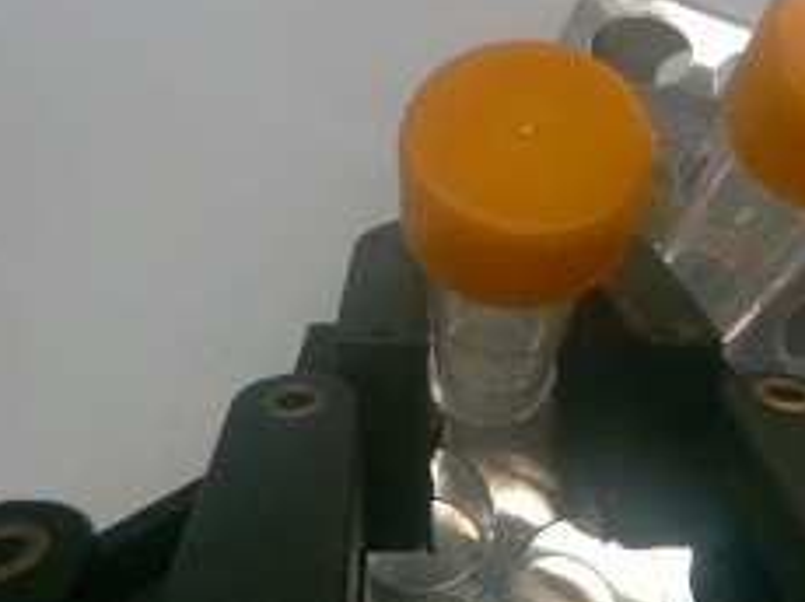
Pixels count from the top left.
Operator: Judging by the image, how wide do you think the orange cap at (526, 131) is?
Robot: ~2.0 cm
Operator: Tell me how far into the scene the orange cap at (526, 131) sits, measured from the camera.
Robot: ~6.0 cm
